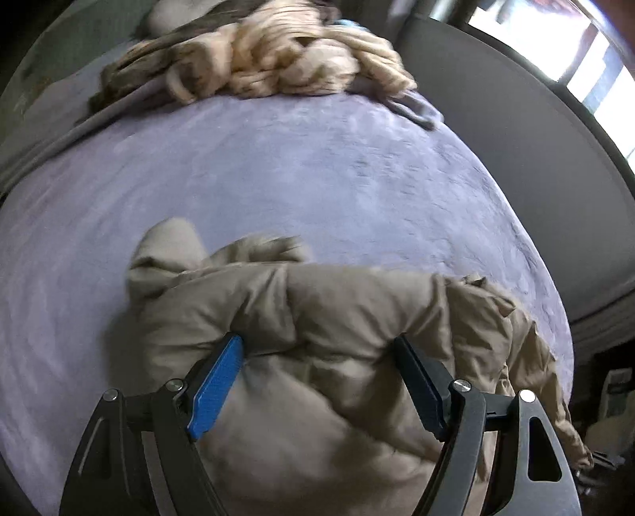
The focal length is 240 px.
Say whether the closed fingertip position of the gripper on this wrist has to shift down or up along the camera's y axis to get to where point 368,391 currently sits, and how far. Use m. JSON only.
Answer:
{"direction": "down", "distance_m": 0.022}

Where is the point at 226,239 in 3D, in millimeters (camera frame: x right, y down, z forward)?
(-95, -32, 240)

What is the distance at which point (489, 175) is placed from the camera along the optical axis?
0.421 meters

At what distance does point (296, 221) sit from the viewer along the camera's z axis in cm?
26.5

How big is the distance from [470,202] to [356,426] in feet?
1.351

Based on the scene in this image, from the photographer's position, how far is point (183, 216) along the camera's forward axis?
0.244 meters

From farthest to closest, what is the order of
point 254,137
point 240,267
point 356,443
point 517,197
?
point 517,197 → point 254,137 → point 240,267 → point 356,443

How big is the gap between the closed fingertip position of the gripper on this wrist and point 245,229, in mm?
163

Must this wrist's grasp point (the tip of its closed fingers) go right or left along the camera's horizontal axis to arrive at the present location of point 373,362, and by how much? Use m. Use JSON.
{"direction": "right", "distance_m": 0.027}

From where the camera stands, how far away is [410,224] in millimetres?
288

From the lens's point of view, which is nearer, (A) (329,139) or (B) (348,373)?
(B) (348,373)

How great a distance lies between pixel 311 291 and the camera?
0.390 feet

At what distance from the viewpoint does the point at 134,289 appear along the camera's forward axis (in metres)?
0.115

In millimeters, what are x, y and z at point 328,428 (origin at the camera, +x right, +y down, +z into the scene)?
(5, 72, 98)

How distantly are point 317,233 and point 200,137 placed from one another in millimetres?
258

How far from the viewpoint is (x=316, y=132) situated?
0.365 metres

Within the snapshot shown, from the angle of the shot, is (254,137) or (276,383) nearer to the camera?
(276,383)

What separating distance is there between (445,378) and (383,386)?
1.48 inches

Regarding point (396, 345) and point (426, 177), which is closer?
point (396, 345)

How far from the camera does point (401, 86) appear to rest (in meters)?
0.457

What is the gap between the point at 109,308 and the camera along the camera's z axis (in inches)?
6.89

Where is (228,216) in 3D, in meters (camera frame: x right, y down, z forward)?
(-0.099, -0.059, 0.254)

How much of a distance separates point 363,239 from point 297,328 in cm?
17.2

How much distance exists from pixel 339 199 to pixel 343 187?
2.3 centimetres

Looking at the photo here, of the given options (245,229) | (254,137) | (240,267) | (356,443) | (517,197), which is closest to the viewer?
(356,443)

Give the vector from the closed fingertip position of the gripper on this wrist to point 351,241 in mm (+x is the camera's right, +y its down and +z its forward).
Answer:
(36, -66, 130)

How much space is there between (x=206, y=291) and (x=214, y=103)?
0.470m
